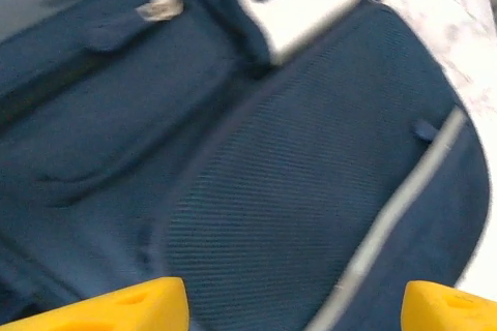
Prompt: If you covered the right half of this photo with your hand, would most of the zip at (105,37) still be visible? Return JSON.
Response: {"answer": "yes"}

Prompt: Which side of the zip at (105,37) would you tap to send it toward the middle of the picture, left or right? Return JSON.
Response: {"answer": "left"}

